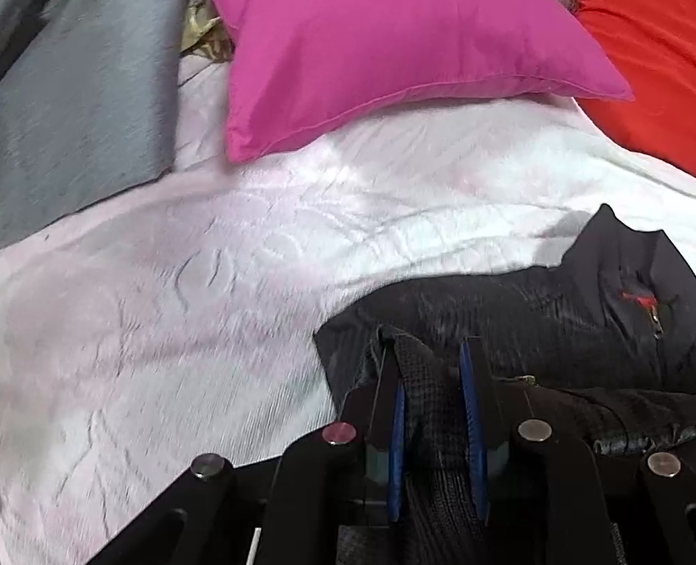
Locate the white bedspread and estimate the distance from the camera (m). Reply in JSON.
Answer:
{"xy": [116, 318], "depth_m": 0.272}

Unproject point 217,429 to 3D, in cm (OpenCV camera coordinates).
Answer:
(-8.1, 8.8, 23.8)

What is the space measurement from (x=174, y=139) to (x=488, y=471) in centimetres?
38.5

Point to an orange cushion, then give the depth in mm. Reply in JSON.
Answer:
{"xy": [670, 58], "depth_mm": 465}

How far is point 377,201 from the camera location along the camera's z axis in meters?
0.38

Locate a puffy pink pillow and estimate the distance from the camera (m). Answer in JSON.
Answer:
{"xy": [373, 22], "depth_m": 0.240}

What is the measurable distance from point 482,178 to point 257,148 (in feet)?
0.71

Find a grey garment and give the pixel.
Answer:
[61, 84]

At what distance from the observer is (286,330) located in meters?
0.28

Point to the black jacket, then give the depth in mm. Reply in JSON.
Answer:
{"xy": [621, 318], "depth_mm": 290}

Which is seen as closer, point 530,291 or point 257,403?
point 257,403

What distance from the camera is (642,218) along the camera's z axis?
0.38 meters

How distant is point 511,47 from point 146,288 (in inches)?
12.93

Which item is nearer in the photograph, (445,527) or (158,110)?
(445,527)

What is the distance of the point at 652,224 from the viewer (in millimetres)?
382

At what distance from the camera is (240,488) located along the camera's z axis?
0.255 feet

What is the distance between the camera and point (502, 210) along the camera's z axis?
0.37 m

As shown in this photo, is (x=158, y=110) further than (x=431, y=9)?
Yes

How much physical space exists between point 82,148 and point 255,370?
0.23 m

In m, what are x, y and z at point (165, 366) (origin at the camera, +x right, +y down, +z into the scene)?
(-0.121, 0.056, 0.257)

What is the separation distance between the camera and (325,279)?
1.019 ft

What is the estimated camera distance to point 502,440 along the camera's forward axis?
0.08 meters
